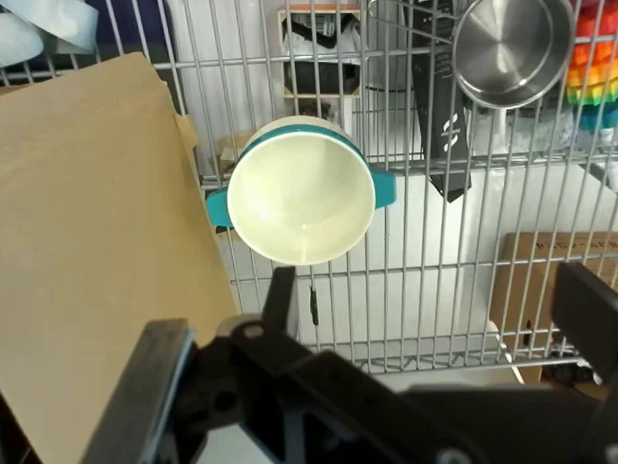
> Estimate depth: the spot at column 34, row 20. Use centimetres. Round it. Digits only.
36
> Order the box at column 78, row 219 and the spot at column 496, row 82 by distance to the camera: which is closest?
box at column 78, row 219
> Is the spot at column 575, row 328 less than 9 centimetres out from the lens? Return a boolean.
false
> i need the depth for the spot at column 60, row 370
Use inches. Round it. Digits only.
13
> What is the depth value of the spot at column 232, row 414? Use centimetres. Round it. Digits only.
12
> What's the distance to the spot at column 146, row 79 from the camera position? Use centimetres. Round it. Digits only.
39
